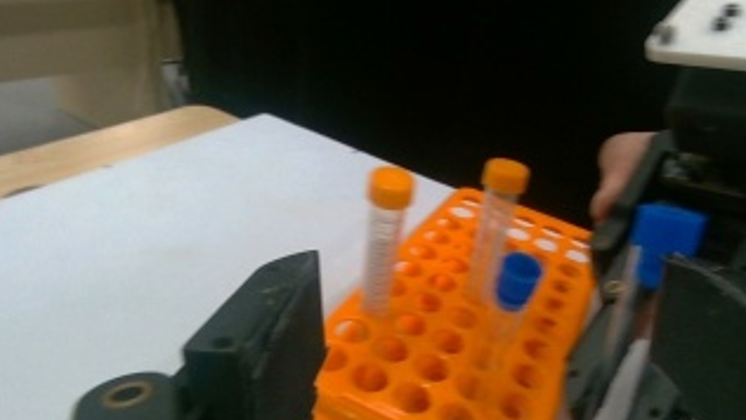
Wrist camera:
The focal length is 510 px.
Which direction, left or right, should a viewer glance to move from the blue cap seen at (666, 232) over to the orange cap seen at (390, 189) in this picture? left
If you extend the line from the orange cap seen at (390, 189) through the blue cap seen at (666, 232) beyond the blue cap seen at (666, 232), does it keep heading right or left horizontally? right
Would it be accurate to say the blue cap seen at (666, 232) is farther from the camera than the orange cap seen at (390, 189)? no
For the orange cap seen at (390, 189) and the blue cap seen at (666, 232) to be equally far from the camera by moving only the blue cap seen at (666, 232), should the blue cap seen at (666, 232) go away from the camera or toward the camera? away from the camera
